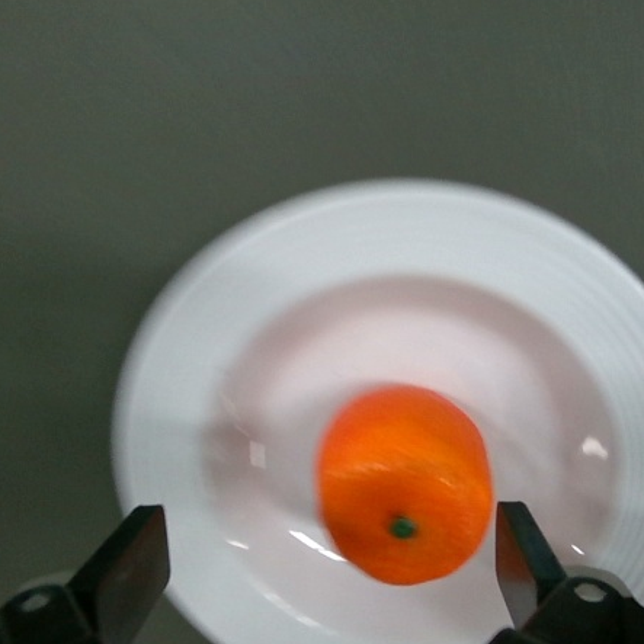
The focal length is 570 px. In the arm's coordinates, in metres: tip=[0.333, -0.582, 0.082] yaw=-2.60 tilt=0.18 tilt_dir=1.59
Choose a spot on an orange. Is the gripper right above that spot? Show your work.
Orange: at (404, 481)
Where the gripper would land: (342, 504)
Error right in the picture ≈ 0.021 m
Error up in the picture ≈ 0.010 m
Picture right, in the arm's axes = (cos(yaw), sin(yaw)) = (cos(-2.60), sin(-2.60)) = (-0.857, -0.516)
Picture up, in the arm's axes = (-sin(yaw), cos(yaw)) = (0.516, -0.857)
Move = error right × picture right + error up × picture up = 0.021 × (-0.857, -0.516) + 0.010 × (0.516, -0.857) = (-0.013, -0.019) m
Goal = tip + move = (0.333, -0.582) + (-0.013, -0.019) = (0.320, -0.601) m
Length of the move = √((-0.013)² + (-0.019)²) = 0.023 m
Lined up (within 0.02 m)? 0.023 ≥ 0.02, so no
